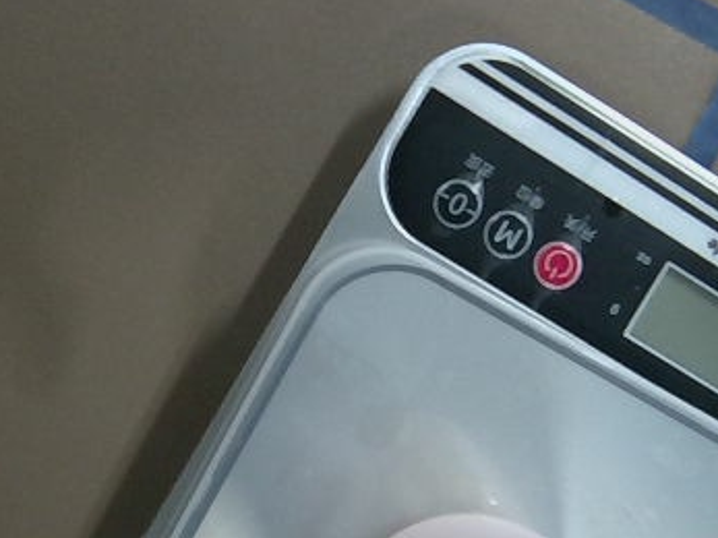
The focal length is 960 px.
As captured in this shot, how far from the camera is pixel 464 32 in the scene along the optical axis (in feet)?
0.821

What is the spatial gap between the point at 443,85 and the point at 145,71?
0.074 m

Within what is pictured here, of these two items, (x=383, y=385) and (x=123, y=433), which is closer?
(x=383, y=385)

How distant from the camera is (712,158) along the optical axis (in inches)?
10.26

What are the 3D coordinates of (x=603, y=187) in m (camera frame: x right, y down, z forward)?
(0.060, -0.020, 0.240)

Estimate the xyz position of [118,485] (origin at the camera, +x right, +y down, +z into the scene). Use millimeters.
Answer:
(-62, 56, 243)

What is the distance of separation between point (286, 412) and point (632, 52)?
13.0 centimetres

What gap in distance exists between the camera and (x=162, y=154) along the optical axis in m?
0.241

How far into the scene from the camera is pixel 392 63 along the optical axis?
248 mm

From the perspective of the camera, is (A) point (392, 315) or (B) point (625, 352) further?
(B) point (625, 352)

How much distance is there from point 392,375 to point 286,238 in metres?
0.048

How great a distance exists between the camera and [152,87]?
240 mm

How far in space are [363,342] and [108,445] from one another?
7.4cm

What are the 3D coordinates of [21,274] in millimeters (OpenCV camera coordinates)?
(-84, 1, 238)

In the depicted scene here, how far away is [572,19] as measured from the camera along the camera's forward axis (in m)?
0.254

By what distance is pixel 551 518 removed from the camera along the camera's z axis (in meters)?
0.229

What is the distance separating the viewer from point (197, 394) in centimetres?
24.5

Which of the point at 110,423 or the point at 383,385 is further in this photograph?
the point at 110,423

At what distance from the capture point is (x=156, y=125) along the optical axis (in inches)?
9.48

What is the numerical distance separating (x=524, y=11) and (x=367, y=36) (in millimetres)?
41
